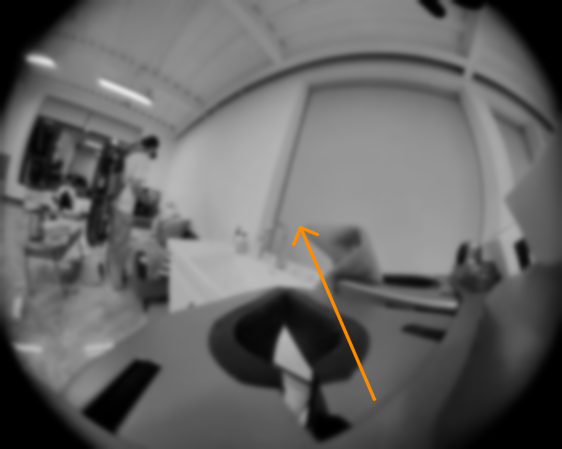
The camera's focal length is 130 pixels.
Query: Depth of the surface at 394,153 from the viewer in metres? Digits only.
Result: 0.689
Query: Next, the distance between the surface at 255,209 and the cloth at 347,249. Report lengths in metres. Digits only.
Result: 0.890
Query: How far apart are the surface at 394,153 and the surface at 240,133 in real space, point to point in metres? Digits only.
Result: 1.426
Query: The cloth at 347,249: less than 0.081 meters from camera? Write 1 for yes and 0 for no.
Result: 0
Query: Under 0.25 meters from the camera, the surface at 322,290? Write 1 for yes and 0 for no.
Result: 1
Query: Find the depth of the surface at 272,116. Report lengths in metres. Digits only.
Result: 1.039
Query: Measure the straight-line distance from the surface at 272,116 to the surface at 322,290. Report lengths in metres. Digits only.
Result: 1.417
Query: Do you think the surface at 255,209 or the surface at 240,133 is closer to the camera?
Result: surface at 255,209
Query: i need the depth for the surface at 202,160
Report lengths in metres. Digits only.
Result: 1.562
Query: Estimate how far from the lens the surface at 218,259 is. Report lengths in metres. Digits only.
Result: 0.681
